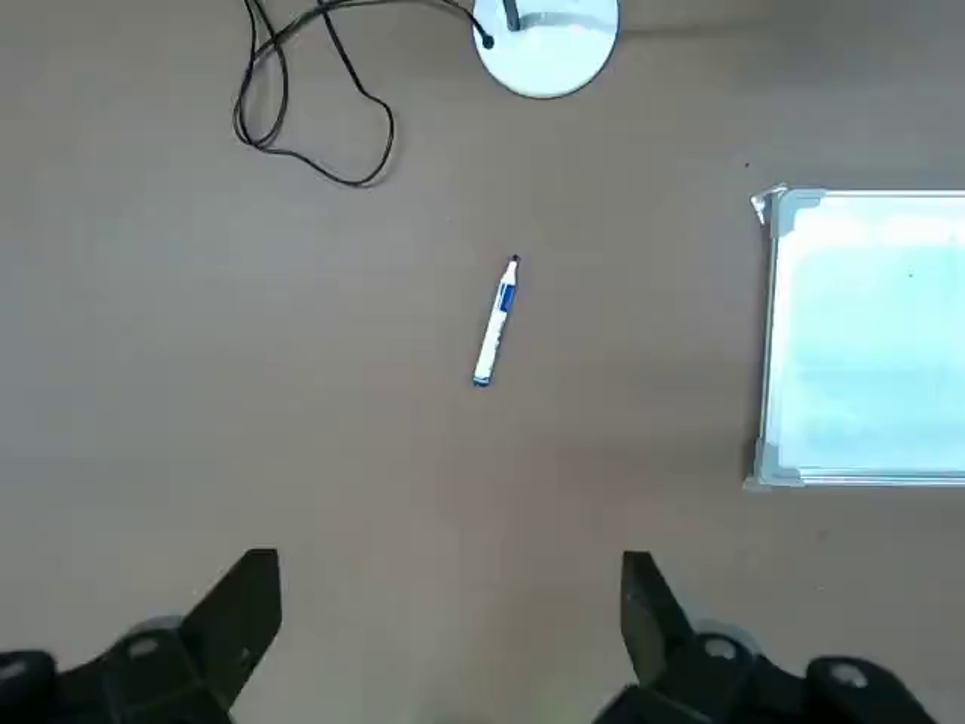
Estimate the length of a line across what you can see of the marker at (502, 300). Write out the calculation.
True size: about 13.6 cm
Endpoints: (480, 385), (515, 255)
Size in the image = sqrt((515 - 480)^2 + (385 - 255)^2) = 135 px
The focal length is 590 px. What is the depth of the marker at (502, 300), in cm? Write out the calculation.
Depth = focal length * true size / size in the image = 590 * 13.6 / 135 = 59.4 cm
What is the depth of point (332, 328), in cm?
61.0
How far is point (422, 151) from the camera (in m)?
0.586
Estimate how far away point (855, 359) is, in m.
0.583
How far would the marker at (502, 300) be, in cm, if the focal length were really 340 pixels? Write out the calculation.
Depth = focal length * true size / size in the image = 340 * 13.6 / 135 = 34.3 cm
